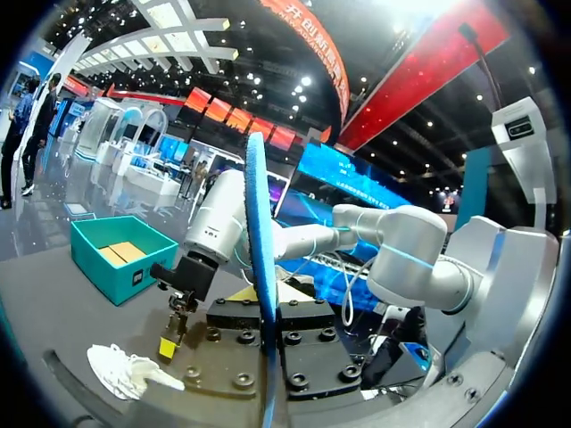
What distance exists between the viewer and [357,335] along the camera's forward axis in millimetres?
1914

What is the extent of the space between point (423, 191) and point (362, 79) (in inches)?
194.19

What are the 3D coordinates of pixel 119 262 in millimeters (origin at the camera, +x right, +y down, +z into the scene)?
(-626, 194, 528)

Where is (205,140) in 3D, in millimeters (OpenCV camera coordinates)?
(-2724, -2709, 6270)

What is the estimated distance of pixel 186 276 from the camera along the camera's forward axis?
0.28 m

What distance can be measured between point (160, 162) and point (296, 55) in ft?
15.39

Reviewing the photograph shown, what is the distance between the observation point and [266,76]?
4574 mm

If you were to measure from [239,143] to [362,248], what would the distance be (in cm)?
565.8

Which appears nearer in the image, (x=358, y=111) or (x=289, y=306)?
(x=289, y=306)

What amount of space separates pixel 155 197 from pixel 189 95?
4575 millimetres

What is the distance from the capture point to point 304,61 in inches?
138.04

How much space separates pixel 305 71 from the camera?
3881mm

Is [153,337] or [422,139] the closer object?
[153,337]

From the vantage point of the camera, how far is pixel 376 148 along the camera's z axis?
587.0cm

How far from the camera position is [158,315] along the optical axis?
0.43 meters

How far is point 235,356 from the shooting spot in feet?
0.18

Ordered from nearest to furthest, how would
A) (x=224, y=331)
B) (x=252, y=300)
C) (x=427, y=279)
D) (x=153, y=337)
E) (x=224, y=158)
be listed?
(x=224, y=331), (x=252, y=300), (x=427, y=279), (x=153, y=337), (x=224, y=158)

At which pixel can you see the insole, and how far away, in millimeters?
(257, 268), 77 millimeters
